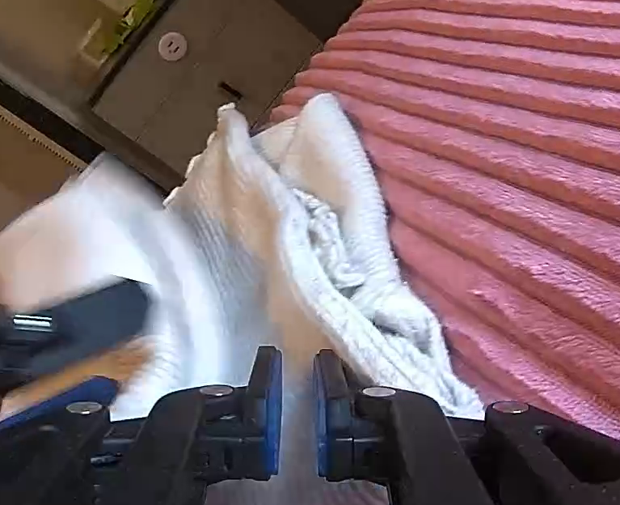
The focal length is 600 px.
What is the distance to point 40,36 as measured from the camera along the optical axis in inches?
56.16

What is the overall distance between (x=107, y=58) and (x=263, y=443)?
1413mm

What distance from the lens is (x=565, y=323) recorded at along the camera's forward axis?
5.19 inches

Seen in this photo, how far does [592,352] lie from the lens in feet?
0.402

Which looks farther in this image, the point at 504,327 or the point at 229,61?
the point at 229,61

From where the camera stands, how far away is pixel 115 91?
116.6cm

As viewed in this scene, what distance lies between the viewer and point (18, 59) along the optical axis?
4.697 ft

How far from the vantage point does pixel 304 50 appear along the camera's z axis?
1.279m

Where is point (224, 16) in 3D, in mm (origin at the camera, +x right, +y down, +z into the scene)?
(-174, -482, 1187)

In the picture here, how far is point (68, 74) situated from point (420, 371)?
1.578 meters

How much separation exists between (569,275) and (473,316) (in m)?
0.028

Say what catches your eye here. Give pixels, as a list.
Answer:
- garment (251,226)

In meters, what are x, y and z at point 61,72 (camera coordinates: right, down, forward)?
(-0.654, -0.471, 1.479)

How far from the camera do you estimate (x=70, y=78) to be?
149.0cm

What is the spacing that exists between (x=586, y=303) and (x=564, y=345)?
0.011 m

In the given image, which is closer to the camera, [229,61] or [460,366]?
[460,366]

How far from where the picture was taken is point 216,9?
117.5 cm
